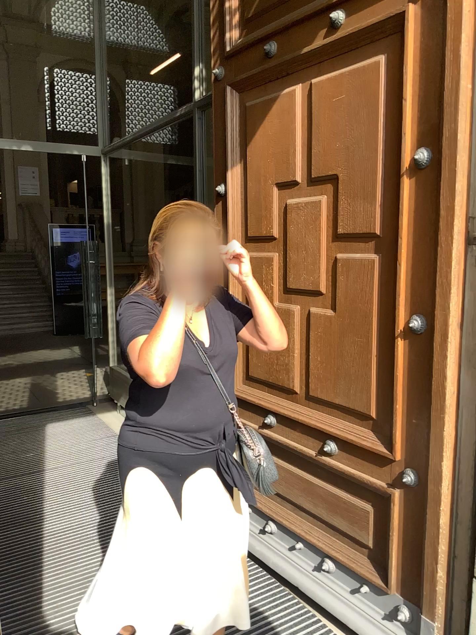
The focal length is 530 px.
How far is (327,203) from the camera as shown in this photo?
6.60ft

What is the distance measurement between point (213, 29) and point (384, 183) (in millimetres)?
1315

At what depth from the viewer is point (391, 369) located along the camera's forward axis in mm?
1812

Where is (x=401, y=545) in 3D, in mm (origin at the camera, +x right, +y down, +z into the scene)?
(569, 813, 1829)

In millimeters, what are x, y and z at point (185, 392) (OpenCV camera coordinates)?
(-142, 227, 1473)

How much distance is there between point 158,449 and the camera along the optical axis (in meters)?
1.48

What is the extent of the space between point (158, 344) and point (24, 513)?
83.6 inches

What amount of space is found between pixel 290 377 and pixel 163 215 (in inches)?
42.3

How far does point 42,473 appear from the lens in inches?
135

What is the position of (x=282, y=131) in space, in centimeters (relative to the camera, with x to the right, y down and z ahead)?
(19, -73, 216)

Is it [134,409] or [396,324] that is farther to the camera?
[396,324]

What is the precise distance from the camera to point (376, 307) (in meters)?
1.84

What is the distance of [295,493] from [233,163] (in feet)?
4.95

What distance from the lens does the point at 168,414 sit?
58.1 inches

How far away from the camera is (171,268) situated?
1354mm

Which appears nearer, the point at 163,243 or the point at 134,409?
the point at 163,243

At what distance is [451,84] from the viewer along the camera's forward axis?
1497mm

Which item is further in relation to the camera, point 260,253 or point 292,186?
point 260,253

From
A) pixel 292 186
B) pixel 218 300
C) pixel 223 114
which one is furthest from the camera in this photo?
pixel 223 114

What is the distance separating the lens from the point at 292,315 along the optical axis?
7.25 ft

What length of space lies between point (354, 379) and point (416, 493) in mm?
437

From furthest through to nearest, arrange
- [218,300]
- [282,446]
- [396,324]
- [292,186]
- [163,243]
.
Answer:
[282,446]
[292,186]
[396,324]
[218,300]
[163,243]

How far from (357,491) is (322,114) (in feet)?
4.68
